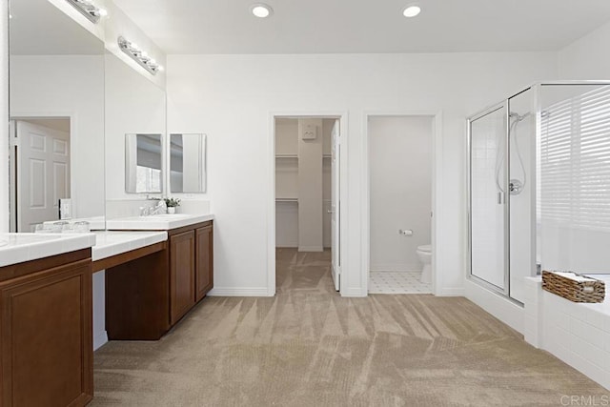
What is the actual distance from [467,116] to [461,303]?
1.89m

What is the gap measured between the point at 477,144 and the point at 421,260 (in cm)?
151

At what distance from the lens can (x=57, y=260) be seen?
1346 millimetres

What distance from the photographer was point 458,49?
3.51 m

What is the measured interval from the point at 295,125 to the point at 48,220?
5.34 meters

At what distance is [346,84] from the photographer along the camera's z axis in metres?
3.60

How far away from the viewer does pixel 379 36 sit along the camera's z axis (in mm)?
3236

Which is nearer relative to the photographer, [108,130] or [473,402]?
[473,402]

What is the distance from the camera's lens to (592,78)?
3.22 meters

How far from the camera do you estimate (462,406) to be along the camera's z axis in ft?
5.48

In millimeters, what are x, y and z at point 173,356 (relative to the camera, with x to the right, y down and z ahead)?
(-846, 985, 2219)

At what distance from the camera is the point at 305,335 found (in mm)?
2551

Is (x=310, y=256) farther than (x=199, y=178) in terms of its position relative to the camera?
Yes

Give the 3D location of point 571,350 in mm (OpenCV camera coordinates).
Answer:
(1589, 875, 2049)

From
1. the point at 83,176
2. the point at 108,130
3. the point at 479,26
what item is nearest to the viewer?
the point at 83,176

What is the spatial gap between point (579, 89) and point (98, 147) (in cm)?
355

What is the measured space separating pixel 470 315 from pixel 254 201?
7.53 feet

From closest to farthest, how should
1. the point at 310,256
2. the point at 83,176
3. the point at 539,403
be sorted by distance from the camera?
the point at 539,403
the point at 83,176
the point at 310,256

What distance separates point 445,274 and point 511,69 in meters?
2.26

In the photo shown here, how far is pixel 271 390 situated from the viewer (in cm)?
182

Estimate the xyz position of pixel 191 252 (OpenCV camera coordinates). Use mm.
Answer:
(-978, 417, 2949)

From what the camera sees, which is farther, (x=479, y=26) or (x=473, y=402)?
(x=479, y=26)

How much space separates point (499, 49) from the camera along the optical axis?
3518 mm
